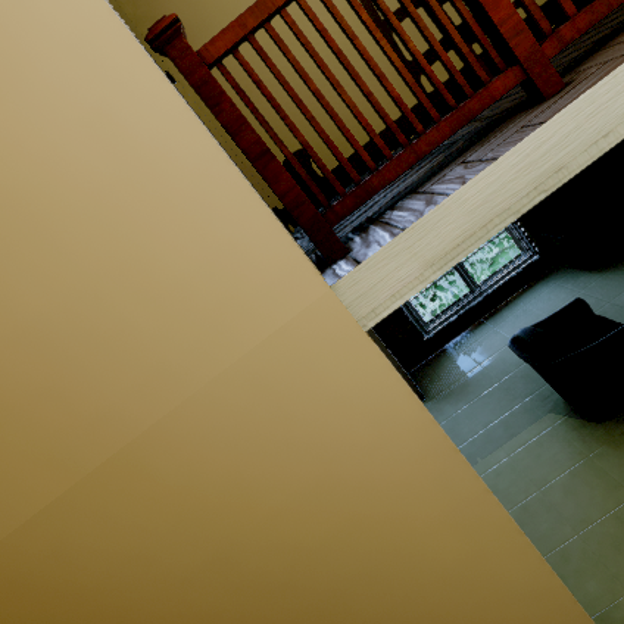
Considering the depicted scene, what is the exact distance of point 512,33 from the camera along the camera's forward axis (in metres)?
1.65

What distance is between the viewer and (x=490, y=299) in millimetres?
6969

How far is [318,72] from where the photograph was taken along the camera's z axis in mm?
3261

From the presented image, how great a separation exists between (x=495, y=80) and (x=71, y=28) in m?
1.47

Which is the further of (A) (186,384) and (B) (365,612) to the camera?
(B) (365,612)

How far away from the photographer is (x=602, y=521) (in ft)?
12.6

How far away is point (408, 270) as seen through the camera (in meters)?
1.60

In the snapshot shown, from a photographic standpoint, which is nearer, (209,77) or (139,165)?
(139,165)

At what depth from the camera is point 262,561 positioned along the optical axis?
183 centimetres

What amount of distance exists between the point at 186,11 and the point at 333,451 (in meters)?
3.09

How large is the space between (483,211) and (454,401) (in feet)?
15.6

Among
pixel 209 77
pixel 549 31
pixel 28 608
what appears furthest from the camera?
pixel 28 608

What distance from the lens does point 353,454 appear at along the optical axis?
1.75 metres

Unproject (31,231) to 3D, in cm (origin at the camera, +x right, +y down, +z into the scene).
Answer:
(-91, -26, 144)

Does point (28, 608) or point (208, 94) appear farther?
point (28, 608)

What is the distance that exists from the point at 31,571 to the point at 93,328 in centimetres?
95

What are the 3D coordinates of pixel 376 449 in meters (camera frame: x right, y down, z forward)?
(0.22, 0.47, 1.75)

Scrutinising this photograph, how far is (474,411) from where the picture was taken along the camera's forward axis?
5617 mm

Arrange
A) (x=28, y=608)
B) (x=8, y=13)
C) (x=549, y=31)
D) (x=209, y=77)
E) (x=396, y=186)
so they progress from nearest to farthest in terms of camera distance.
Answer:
1. (x=8, y=13)
2. (x=209, y=77)
3. (x=549, y=31)
4. (x=28, y=608)
5. (x=396, y=186)

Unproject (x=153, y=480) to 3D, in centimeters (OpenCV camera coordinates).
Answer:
(-56, 58, 171)

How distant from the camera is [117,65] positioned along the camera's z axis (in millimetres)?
1323

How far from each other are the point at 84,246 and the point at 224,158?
21.3 inches

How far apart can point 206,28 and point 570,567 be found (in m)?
4.60
